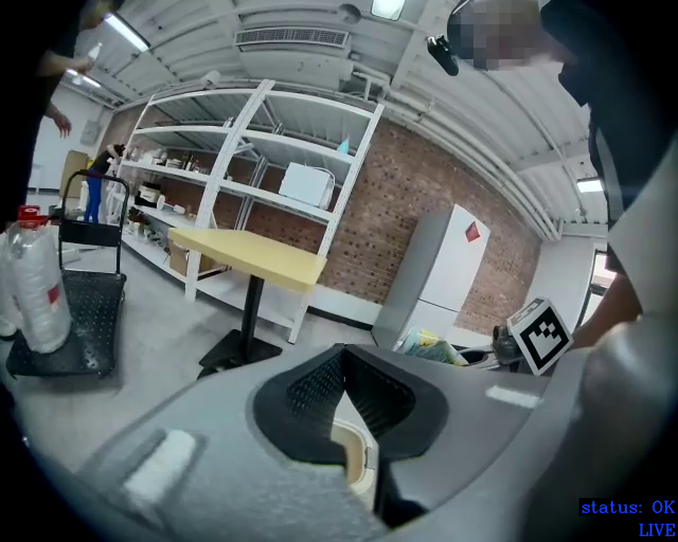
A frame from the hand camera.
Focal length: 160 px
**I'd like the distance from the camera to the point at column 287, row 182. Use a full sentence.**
The distance between the lens and the point at column 287, row 182 is 0.96 m.

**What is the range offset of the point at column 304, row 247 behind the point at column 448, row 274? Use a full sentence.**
The difference in camera distance, the point at column 304, row 247 minus the point at column 448, row 274, is 0.49 m.

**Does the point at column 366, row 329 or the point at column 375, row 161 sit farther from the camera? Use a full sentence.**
Of the point at column 366, row 329 and the point at column 375, row 161, the one farther from the camera is the point at column 366, row 329.

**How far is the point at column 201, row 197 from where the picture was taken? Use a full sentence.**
From the viewpoint of this photo, the point at column 201, row 197 is 1.41 m away.

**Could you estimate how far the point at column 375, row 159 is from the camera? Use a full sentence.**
The depth at the point at column 375, row 159 is 1.53 m.

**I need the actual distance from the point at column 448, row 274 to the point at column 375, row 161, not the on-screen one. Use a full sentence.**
The distance of the point at column 448, row 274 from the point at column 375, row 161 is about 1.37 m.

